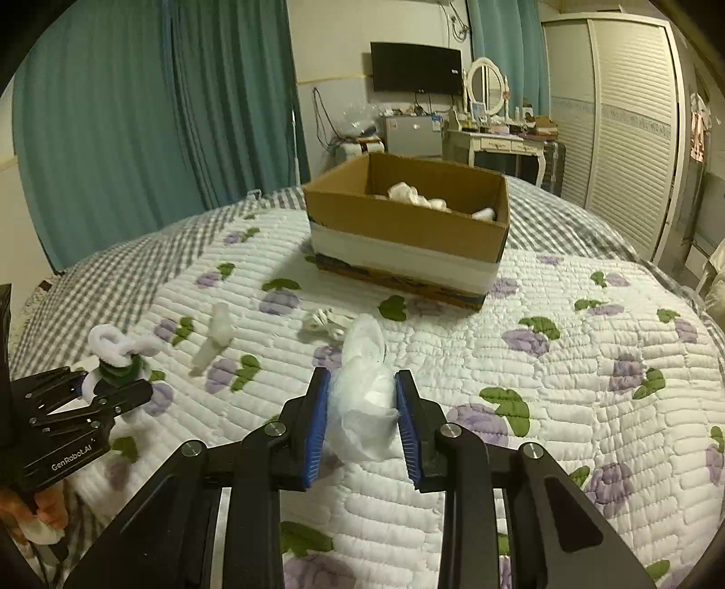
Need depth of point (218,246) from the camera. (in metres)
0.429 metres
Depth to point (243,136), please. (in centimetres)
171.2 centimetres
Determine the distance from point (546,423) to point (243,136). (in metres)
2.306 metres
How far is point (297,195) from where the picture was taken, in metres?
0.522 metres
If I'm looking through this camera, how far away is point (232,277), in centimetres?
35.7 centimetres
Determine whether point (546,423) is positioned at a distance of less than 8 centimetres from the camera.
no
